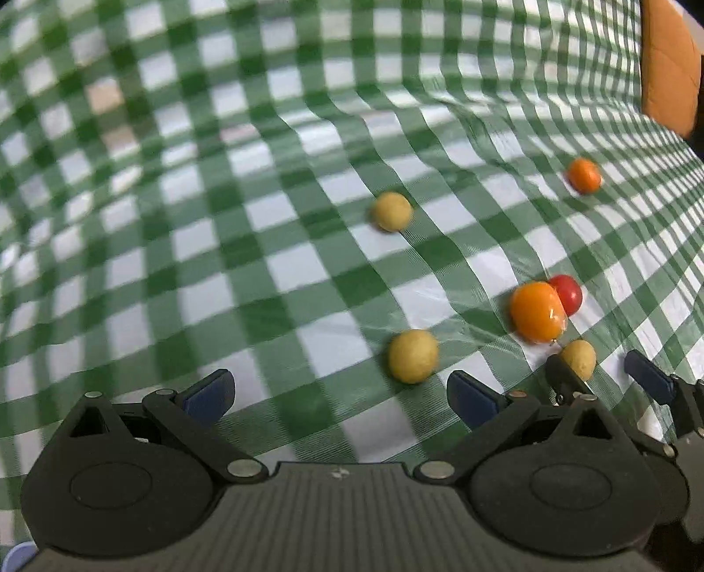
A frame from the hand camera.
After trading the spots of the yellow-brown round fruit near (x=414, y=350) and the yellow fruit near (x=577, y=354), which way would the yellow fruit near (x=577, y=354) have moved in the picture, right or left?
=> left
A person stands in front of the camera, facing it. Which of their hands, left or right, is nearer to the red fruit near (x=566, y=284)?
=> left
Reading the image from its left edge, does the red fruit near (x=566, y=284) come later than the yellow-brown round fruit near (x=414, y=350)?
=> yes
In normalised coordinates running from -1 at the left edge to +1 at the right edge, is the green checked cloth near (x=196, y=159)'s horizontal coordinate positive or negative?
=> negative
